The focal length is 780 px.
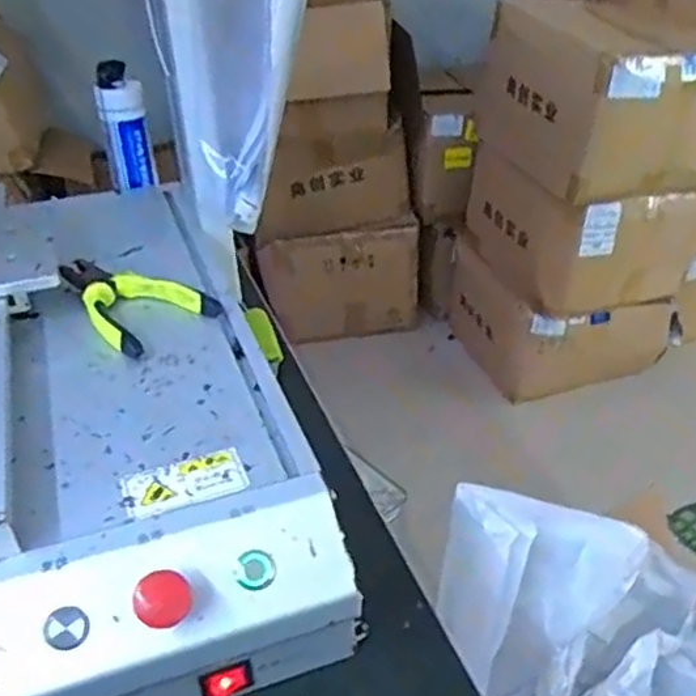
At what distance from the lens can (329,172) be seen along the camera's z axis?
2.074 metres

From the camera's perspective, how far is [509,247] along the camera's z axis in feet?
6.338

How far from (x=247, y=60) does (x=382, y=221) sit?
1.549 metres

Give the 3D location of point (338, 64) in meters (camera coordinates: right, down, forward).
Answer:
(-0.020, -0.653, 1.835)

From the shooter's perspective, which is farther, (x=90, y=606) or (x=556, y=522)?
(x=556, y=522)

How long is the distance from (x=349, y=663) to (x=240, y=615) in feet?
0.343

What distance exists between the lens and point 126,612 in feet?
1.379

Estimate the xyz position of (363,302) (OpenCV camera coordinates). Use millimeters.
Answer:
(46, -128, 2250)

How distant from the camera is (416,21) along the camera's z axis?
2223mm

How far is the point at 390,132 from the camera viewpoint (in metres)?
2.026

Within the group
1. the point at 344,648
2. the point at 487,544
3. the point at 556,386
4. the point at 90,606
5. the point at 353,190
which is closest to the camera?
the point at 90,606

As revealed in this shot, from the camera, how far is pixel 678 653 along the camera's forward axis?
0.798 meters

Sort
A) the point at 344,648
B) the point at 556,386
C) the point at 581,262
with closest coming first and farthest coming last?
the point at 344,648, the point at 581,262, the point at 556,386

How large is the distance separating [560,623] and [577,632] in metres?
0.023

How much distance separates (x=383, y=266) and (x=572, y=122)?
778 millimetres

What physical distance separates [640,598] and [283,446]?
564 mm

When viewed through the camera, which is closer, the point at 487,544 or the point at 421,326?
the point at 487,544

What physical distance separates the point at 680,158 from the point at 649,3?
0.471 m

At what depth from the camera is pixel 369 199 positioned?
7.138 ft

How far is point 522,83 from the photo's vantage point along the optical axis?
1.681 metres

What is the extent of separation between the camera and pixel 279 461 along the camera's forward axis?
482 millimetres

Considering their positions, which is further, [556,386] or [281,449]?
[556,386]

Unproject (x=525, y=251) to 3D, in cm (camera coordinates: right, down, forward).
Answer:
(42.8, -23.0, 186.9)
